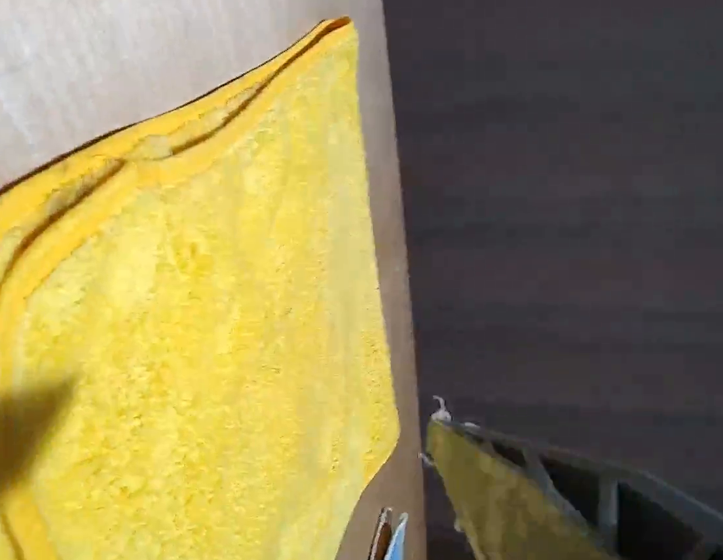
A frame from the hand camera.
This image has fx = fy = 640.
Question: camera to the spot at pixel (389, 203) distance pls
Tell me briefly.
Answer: Maybe 55.6 cm.

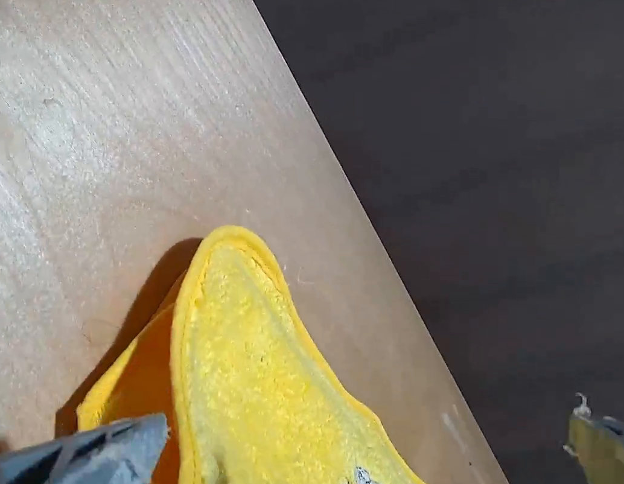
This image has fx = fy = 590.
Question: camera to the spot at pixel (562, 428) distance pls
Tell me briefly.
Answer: Maybe 111.5 cm.

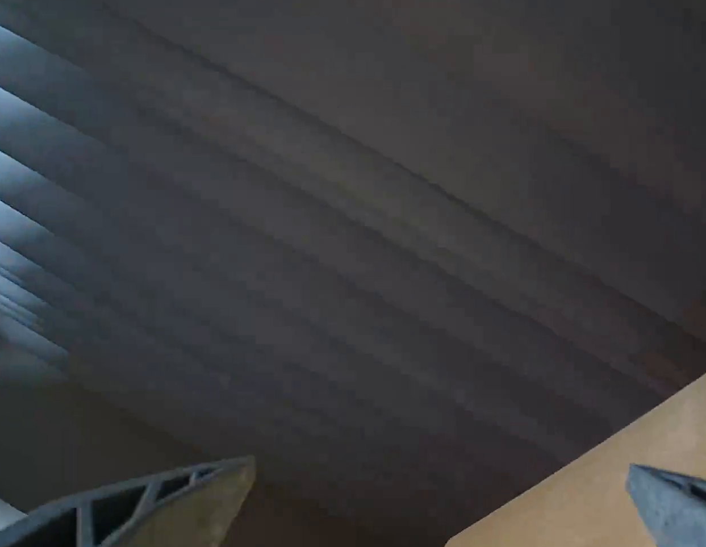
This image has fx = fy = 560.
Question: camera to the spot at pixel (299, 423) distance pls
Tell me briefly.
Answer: Maybe 182.5 cm.

